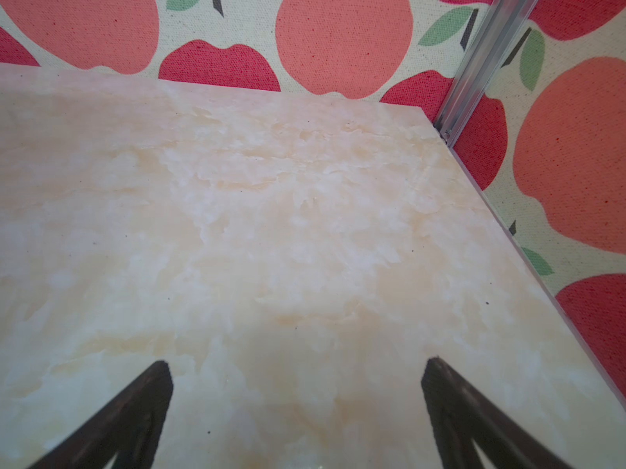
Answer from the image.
I need to know which is nearer the camera, the point at column 99, row 37 or the point at column 605, row 230.
The point at column 605, row 230.
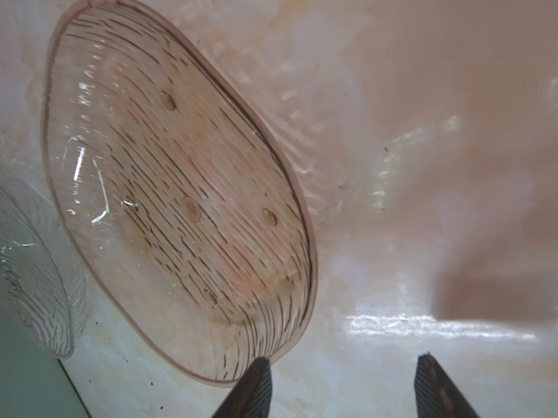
I need to know which is nearer the camera, the point at column 52, row 337 or the point at column 355, row 381.
The point at column 355, row 381.
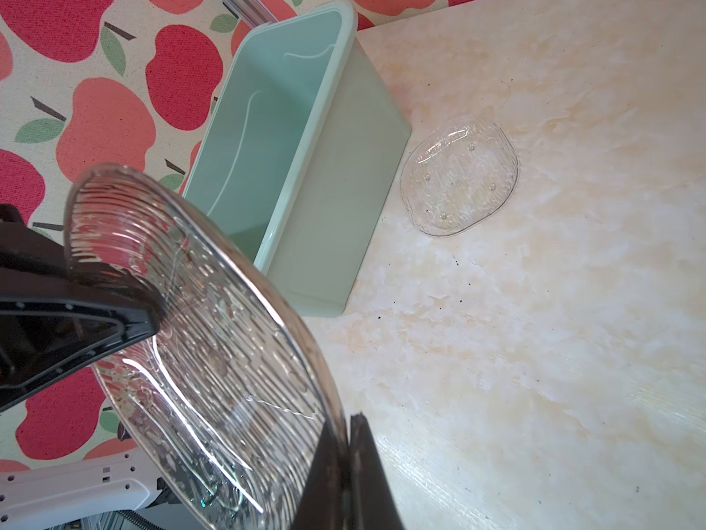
I need to know which is nearer the camera, the point at column 394, row 320 or the point at column 636, row 182.
The point at column 636, row 182.
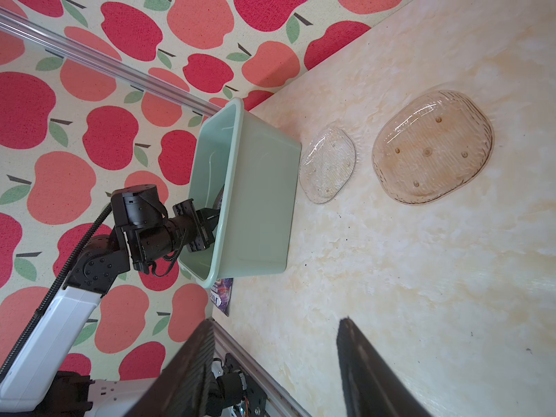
I need to know which is nearer the camera, the point at column 411, row 63 or the point at column 99, row 363.
The point at column 411, row 63.
